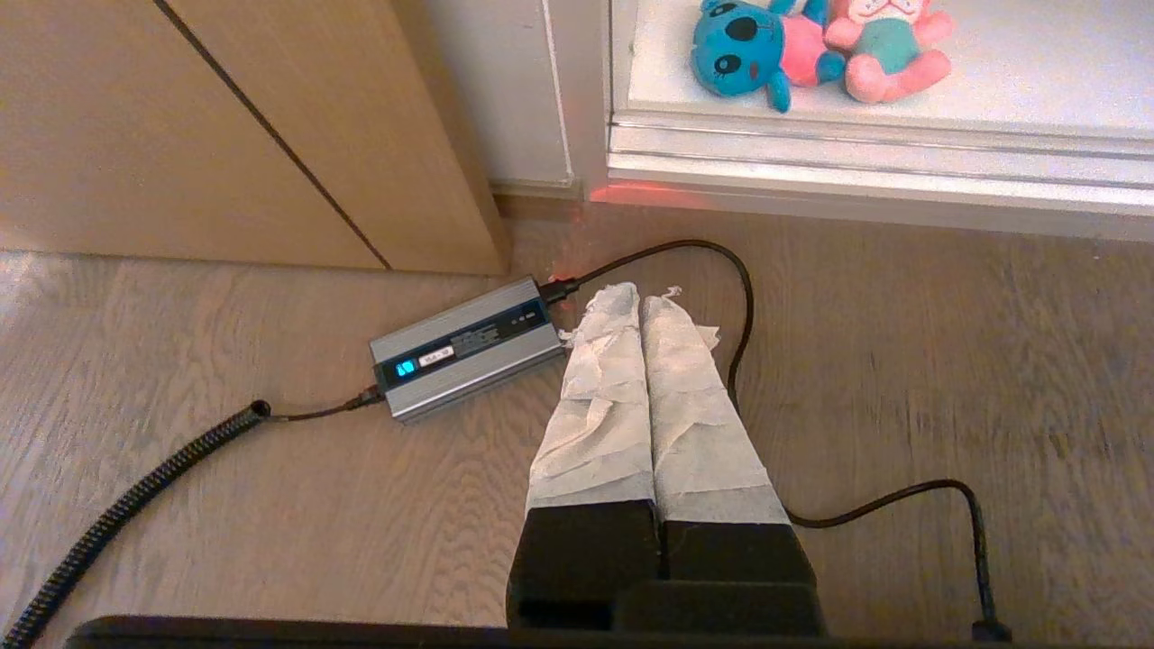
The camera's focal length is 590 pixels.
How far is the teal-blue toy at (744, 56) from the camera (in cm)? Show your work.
True size ~ 18.6 cm
Opposite edges: (691, 56), (843, 56)
Apparent size = 843 - 691 = 152 px
Distance = focal length * true size / apparent size = 590 * 18.6 / 152 = 72.2 cm
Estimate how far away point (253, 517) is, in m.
0.722
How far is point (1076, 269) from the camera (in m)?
0.769
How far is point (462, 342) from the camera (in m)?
0.721
